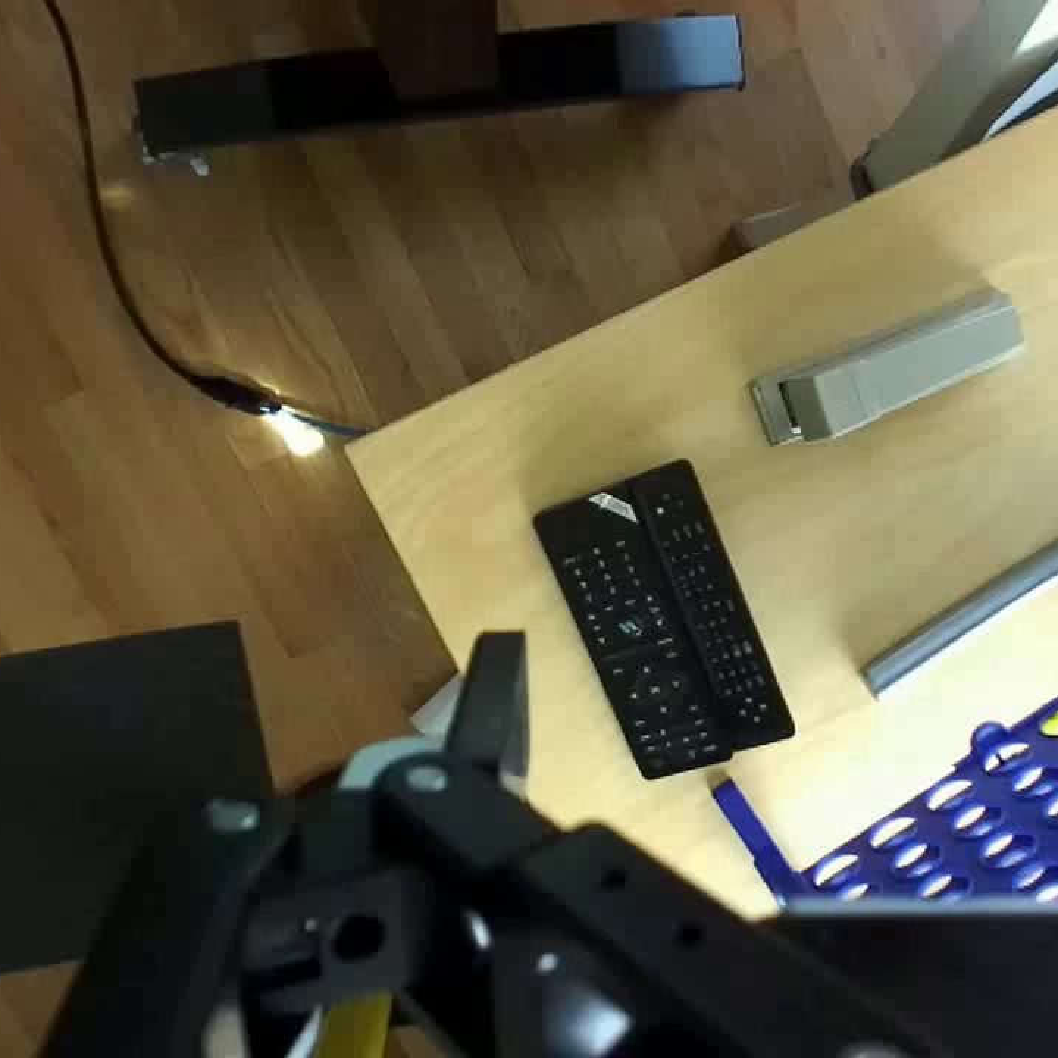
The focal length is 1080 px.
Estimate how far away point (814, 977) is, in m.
0.076
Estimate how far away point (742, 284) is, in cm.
55.3
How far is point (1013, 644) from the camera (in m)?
0.608
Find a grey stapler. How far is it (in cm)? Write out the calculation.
Pixel: (830, 394)
Edge pixels: (762, 421), (1019, 322)
Size in the image = √((1019 - 762)² + (421 - 322)²) = 275 px
True size ≈ 13.4 cm
Distance = focal length × true size / size in the image = 1080 × 13.4 / 275 = 52.6 cm
